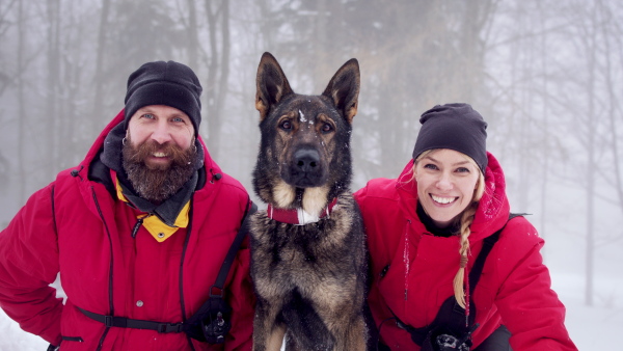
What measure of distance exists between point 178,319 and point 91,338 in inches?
19.9

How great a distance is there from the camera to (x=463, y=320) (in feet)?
7.89

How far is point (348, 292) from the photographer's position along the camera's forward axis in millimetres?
2141

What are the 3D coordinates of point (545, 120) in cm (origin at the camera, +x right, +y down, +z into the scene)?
(771, -179, 1237)

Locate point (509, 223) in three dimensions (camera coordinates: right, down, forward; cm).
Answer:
(124, 30, 236)

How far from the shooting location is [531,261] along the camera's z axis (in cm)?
217

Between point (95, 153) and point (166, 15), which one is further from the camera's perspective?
point (166, 15)

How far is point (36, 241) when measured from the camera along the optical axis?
2395 mm

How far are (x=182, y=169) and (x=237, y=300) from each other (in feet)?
3.23

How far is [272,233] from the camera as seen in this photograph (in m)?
2.31

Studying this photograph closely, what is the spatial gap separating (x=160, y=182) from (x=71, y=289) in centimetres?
88

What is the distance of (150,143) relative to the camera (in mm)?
2422

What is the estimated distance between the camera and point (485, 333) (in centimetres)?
264

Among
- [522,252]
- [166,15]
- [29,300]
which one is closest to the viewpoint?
[522,252]

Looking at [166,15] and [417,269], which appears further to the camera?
[166,15]

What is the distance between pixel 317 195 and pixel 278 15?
10.9 metres

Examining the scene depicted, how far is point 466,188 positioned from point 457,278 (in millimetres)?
556

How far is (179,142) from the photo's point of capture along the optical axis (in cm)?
252

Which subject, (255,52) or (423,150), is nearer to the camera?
(423,150)

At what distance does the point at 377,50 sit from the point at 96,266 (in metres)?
9.15

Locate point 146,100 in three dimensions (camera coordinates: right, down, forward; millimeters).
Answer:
(-1070, -490, 2443)

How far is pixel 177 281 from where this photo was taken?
2.42 m

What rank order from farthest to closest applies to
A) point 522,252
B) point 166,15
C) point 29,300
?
point 166,15, point 29,300, point 522,252
